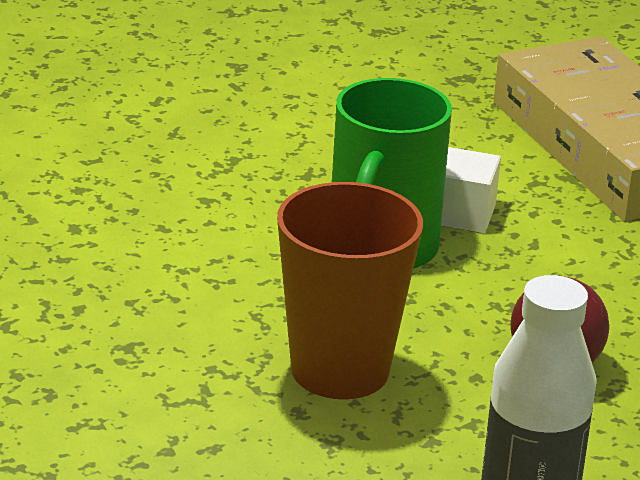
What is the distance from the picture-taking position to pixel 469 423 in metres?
1.15

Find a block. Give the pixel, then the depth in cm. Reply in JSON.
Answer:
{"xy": [470, 190], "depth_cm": 130.3}

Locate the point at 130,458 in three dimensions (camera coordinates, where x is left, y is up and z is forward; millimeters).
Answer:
(102, -118, 1103)

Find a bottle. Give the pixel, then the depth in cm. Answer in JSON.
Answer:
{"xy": [542, 389], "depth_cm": 97.4}

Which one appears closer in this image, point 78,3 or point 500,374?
point 500,374

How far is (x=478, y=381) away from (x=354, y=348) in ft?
0.29

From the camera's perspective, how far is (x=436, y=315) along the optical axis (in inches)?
48.63

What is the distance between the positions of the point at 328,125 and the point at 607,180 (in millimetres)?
205

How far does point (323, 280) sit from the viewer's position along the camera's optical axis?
1.11m

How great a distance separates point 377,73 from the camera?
1.50 m

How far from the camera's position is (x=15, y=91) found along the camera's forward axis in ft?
4.76

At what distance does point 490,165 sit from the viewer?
4.318 ft

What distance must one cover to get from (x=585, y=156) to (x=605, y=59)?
112 millimetres

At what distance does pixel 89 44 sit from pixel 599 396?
20.99 inches

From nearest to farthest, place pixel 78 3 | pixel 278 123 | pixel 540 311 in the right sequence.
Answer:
1. pixel 540 311
2. pixel 278 123
3. pixel 78 3

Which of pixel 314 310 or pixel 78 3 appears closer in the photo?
pixel 314 310

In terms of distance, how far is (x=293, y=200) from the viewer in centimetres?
114.4

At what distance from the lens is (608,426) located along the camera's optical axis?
3.769 feet

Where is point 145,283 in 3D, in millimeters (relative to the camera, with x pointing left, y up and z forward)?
(106, -27, 1249)
